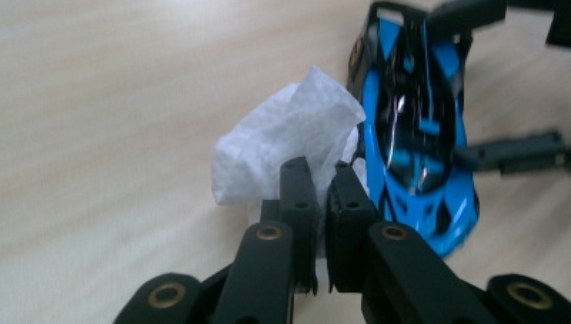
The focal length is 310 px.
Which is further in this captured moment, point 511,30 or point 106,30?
point 511,30

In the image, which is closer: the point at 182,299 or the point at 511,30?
the point at 182,299

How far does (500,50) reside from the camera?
0.244 meters

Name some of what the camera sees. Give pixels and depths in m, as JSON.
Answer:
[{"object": "crumpled white wipe", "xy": [289, 136], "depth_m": 0.088}]

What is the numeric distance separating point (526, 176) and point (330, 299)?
0.504ft

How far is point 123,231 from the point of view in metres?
0.138

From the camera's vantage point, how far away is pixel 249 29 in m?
0.200

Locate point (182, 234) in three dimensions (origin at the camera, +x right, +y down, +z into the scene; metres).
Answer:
(-0.048, 0.034, 0.142)

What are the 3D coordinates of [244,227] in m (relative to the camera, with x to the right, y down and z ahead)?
(-0.020, 0.032, 0.149)

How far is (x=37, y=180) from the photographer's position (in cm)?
13.9

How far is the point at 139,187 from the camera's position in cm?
14.7

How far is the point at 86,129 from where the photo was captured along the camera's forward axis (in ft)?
0.501

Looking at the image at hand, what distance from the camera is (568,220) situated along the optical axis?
0.624 ft

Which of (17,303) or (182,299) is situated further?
(17,303)

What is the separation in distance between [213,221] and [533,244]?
18.2 cm

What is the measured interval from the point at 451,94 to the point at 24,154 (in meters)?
0.217

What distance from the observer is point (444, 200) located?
14.8 centimetres

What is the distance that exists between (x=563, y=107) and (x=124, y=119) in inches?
11.85
